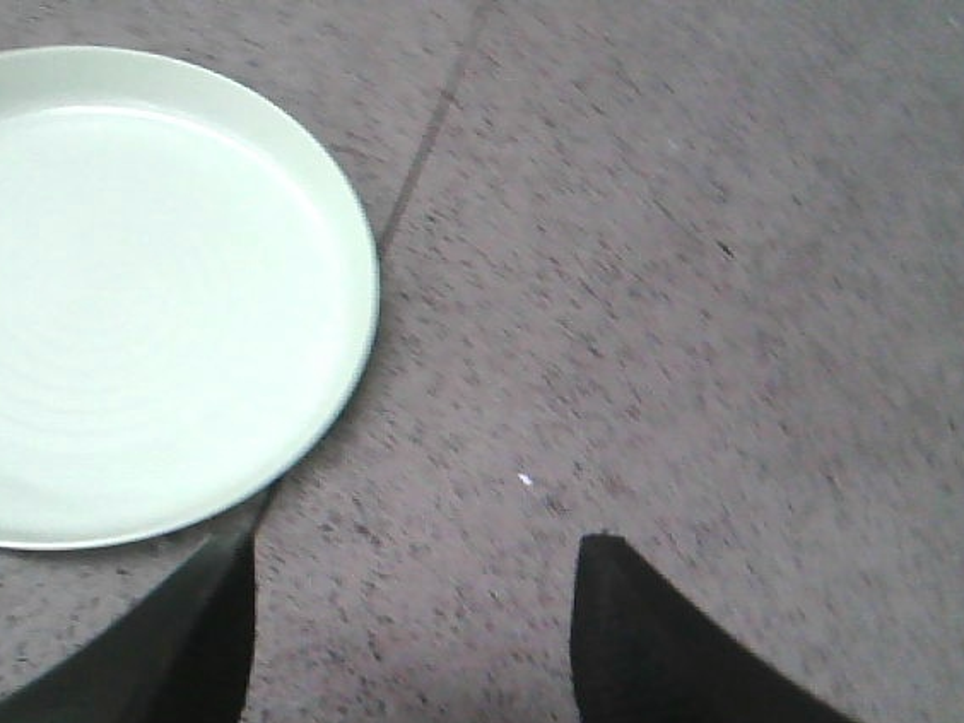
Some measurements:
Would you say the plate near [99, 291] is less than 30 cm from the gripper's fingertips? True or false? True
